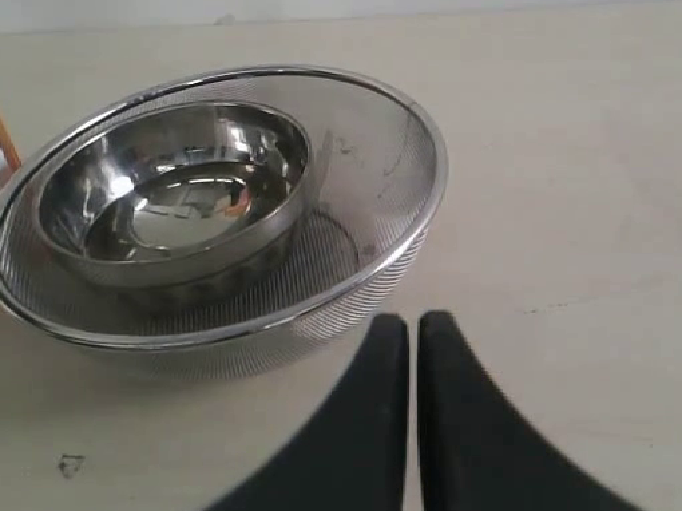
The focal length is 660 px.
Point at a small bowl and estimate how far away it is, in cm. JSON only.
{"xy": [181, 202], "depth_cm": 36.9}
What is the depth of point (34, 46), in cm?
66.4
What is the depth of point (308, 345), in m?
0.28
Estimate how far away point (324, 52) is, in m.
0.61
